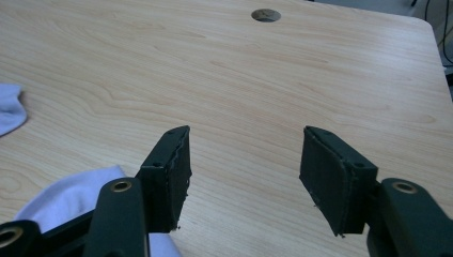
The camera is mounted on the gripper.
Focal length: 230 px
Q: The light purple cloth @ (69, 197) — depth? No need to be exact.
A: Looks like 7 in.
